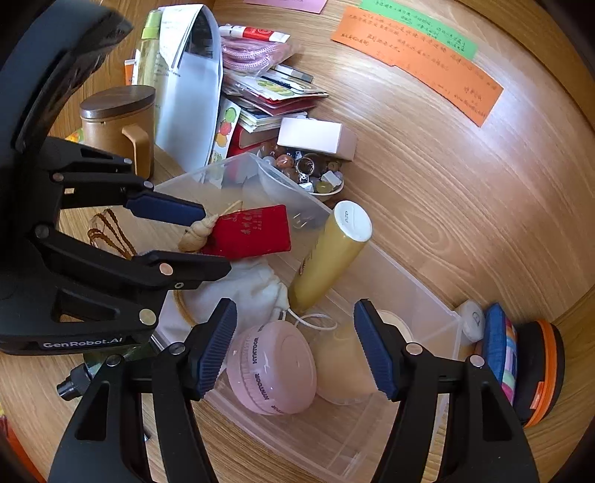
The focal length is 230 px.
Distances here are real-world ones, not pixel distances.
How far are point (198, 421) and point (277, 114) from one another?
299 mm

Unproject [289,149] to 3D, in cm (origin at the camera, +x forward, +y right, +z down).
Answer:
(25.2, -0.5, -11.4)

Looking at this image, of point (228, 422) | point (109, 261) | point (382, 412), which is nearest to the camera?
point (109, 261)

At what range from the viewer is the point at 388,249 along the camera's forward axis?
311 millimetres

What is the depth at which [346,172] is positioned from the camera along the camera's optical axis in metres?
0.29

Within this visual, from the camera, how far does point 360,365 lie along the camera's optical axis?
0.12m

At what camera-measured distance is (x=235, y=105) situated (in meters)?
0.20

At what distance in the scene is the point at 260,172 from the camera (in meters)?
0.22

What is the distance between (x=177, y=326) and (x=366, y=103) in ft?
0.98

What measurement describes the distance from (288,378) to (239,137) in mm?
233

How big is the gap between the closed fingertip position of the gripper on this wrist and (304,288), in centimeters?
4.1

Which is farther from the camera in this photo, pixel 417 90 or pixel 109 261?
pixel 417 90

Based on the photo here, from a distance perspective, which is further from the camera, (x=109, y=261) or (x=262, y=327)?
(x=262, y=327)

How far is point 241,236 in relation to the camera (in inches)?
6.21

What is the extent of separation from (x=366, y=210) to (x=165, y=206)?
0.842 ft

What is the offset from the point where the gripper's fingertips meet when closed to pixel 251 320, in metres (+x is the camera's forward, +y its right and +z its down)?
(0.016, -0.029, 0.012)

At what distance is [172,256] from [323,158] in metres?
0.22

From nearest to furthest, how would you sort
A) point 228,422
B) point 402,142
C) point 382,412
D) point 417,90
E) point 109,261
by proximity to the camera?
1. point 109,261
2. point 228,422
3. point 382,412
4. point 417,90
5. point 402,142

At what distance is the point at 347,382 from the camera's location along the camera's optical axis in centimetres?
12.6

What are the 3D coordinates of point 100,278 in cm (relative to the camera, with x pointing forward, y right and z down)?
(6.5, -7.5, 1.2)

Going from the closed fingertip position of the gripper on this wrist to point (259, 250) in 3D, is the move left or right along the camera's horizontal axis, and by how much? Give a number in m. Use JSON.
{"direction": "left", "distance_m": 0.024}

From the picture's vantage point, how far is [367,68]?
20.4cm

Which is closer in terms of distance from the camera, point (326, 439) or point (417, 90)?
point (326, 439)

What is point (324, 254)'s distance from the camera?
0.472 feet

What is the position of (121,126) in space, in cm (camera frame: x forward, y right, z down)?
(14.8, -16.2, -11.3)

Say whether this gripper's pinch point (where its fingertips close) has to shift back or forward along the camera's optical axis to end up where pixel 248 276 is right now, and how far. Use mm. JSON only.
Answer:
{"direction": "forward", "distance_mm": 21}

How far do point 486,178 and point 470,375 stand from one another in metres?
0.25
